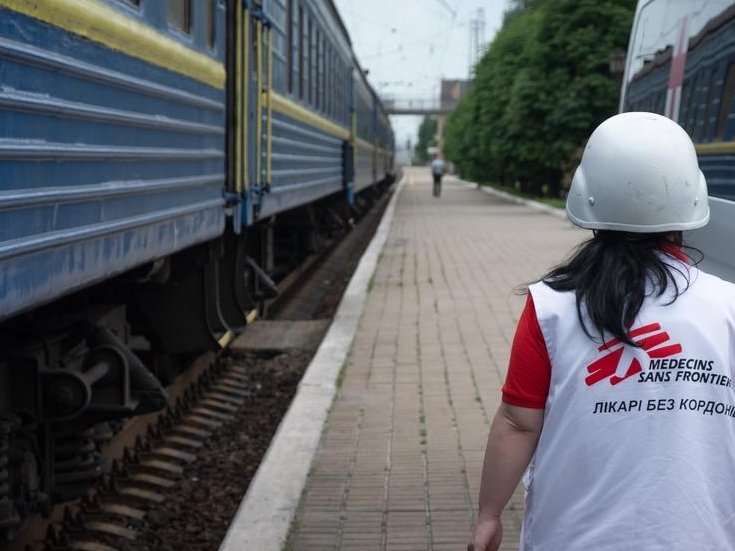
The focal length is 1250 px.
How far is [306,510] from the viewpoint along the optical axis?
17.7ft

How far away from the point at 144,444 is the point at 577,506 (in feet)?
16.2

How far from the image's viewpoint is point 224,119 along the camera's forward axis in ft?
23.1

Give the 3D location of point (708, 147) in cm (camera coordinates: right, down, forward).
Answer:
(121, -45, 441)

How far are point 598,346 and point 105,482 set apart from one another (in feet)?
14.3

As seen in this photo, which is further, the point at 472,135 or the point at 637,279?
the point at 472,135

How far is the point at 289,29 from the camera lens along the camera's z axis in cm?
1115

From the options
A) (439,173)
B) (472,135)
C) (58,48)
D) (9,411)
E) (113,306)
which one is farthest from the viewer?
(472,135)

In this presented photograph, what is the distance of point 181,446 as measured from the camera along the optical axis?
7.11 metres

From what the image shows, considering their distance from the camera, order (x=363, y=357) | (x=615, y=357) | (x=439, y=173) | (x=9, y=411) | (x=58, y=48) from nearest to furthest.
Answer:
1. (x=615, y=357)
2. (x=58, y=48)
3. (x=9, y=411)
4. (x=363, y=357)
5. (x=439, y=173)

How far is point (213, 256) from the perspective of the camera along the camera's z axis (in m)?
7.41

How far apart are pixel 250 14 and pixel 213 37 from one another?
46.8 inches

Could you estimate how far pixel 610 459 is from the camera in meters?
2.24

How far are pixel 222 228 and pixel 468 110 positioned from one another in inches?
2266

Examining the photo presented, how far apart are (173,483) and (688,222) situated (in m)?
4.52

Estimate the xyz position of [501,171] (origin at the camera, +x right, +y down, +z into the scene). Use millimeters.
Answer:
(4941, -3835, 45959)

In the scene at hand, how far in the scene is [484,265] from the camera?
16.8 metres

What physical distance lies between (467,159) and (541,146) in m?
24.4

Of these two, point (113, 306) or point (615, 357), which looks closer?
point (615, 357)

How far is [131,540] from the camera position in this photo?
5499 mm

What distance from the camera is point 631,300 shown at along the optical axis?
87.6 inches

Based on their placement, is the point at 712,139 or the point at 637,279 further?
the point at 712,139

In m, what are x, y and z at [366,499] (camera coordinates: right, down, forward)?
(0.00, 1.01, 5.60)
